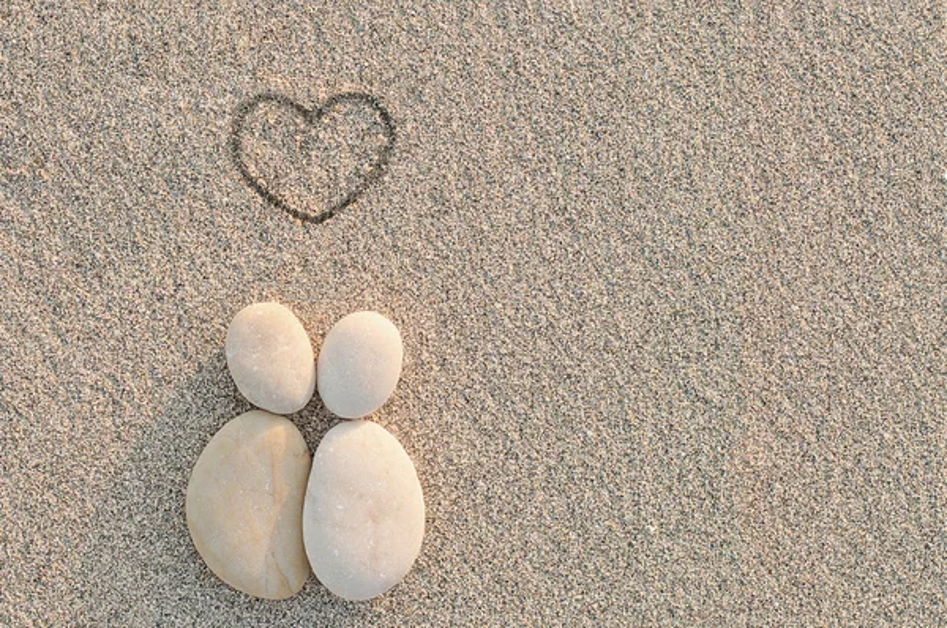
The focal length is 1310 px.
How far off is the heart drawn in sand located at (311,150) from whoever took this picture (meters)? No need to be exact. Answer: 0.42
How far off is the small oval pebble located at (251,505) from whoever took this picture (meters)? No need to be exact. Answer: 0.40
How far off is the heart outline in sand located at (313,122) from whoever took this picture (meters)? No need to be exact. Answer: 0.42
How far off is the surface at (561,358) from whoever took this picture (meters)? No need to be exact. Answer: 0.42
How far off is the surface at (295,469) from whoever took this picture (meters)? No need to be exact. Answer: 0.41
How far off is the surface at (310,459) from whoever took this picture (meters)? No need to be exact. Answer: 0.41
